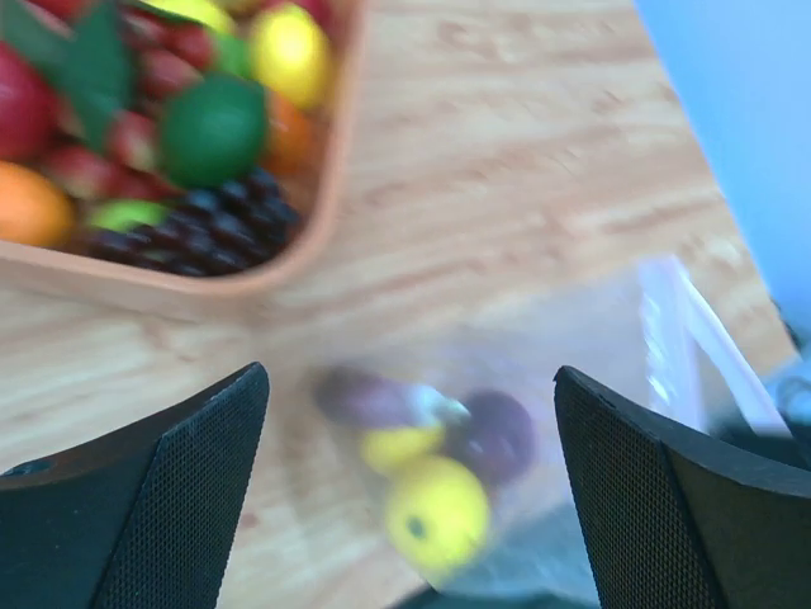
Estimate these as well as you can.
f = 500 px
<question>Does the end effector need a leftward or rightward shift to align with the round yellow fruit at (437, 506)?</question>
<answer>right</answer>
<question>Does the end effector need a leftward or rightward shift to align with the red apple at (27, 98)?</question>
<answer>left</answer>
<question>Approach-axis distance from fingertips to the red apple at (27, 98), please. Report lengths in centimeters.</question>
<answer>22.3 cm</answer>
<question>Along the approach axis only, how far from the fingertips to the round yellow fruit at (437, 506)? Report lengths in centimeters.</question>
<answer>3.6 cm</answer>
